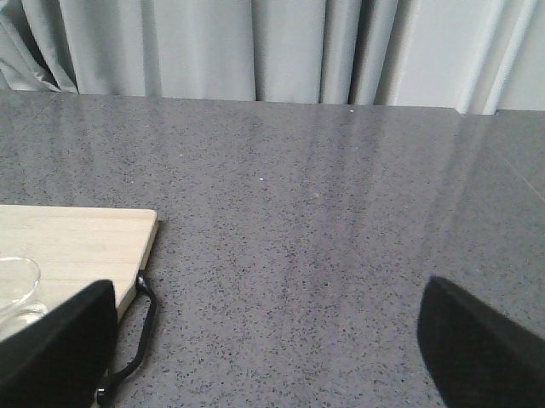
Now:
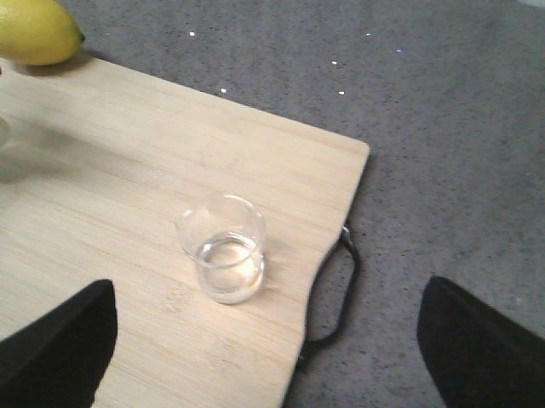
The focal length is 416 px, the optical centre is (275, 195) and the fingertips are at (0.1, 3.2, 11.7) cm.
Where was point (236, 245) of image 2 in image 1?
[25, 314]
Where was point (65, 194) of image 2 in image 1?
out of view
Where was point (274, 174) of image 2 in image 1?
[67, 251]
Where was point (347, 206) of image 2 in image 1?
[140, 258]
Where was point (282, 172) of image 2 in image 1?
[75, 248]
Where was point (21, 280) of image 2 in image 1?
out of view
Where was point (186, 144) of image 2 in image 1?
out of view
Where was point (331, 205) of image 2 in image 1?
[124, 261]
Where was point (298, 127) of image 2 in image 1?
[88, 211]
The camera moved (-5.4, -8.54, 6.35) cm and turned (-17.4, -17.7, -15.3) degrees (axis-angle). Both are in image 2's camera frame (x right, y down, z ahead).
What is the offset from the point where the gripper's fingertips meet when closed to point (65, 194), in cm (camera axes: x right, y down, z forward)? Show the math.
Match in image 1: out of view, so can't triangulate
Estimated depth: about 32.1 cm
Right of the camera: about -16.0 cm
Down from the camera: about -0.1 cm
Offset = (right, down, depth) - fingertips = (-16.0, -0.1, 32.1) - (0.1, 3.2, 11.7) = (-16.1, -3.3, 20.4) cm
Between the fingers? no
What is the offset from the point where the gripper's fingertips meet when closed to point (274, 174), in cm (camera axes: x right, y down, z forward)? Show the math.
Match in image 1: (67, 251)
Lens distortion: small
Corrected for the turn = (67, 251) rotated by (17.4, 17.7, 15.3) degrees = (216, 88)
Shift in y = 88 - 174 = -86 px
Pixels from centre = 88 - 195 = -107 px
Depth = (focal length * move down - pixels from centre * move ahead) / shift = (416 * (-8.54) - (-107) * 6.35) / (-86) = (-3552.64 - (-679.45)) / (-86) = -2873.19 / (-86) = 33.4 cm
Right of the camera = (x - centre x) * depth / focal length = (274 - 275) * 33.4 / 416 = -0.1 cm
Down from the camera = (y - centre y) * depth / focal length = (174 - 195) * 33.4 / 416 = -1.7 cm
Offset = (right, down, depth) - fingertips = (-0.1, -1.7, 33.4) - (0.1, 3.2, 11.7) = (-0.2, -4.9, 21.7) cm
Between the fingers? no
